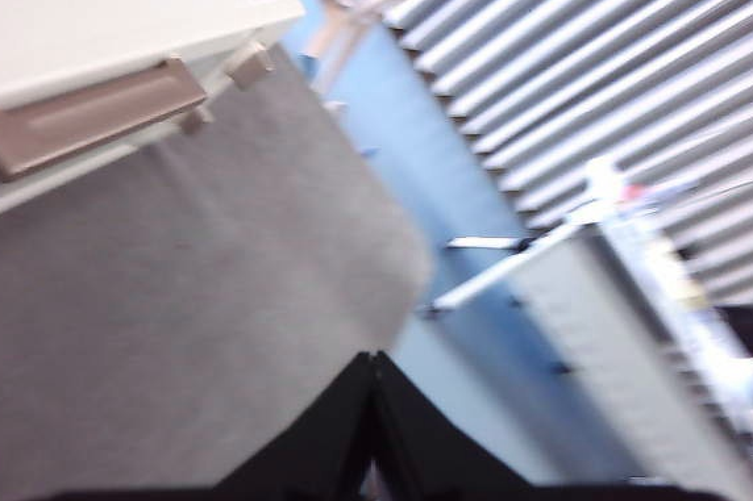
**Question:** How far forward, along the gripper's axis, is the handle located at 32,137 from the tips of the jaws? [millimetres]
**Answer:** I'd say 147 mm.

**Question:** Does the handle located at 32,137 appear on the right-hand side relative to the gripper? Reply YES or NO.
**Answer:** NO

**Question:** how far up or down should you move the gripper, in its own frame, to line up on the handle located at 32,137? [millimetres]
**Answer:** You'd move 27 mm up.

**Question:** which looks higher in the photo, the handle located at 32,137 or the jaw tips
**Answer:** In the photo, the handle located at 32,137 appears higher than the jaw tips.

